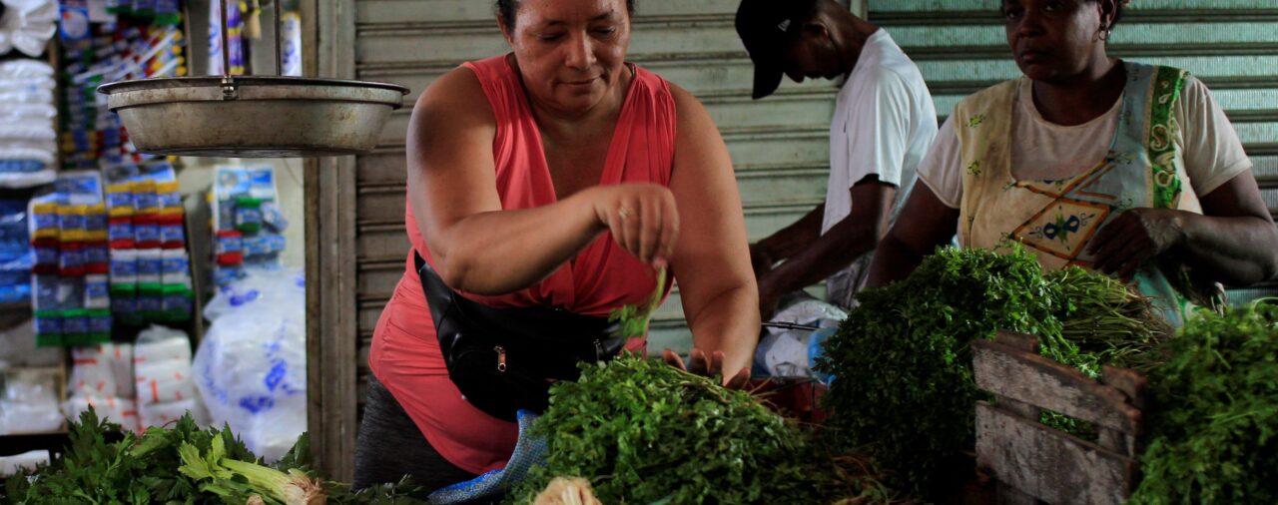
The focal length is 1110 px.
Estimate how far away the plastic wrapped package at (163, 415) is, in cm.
619.1
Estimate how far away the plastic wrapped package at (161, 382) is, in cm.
614.5
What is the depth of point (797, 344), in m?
3.723
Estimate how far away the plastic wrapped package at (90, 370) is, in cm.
601.2
